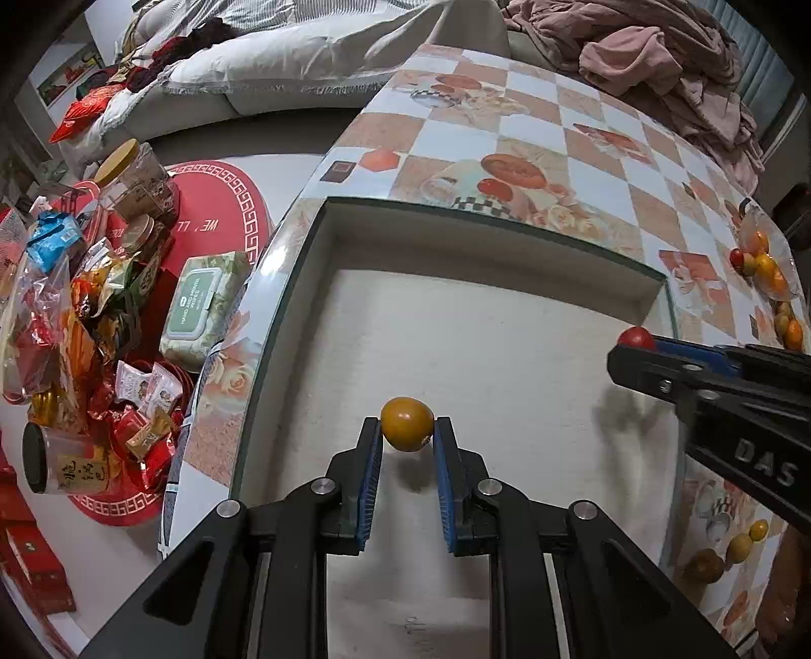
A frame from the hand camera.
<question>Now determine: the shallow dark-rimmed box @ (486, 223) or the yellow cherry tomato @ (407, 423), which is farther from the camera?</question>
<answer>Probably the shallow dark-rimmed box.</answer>
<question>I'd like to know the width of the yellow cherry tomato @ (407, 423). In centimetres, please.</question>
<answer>About 2.0 centimetres.</answer>
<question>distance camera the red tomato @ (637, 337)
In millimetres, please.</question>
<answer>It's about 119 millimetres away.</answer>
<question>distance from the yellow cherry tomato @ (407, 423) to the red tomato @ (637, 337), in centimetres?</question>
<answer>Around 11.3 centimetres, point to point.</answer>
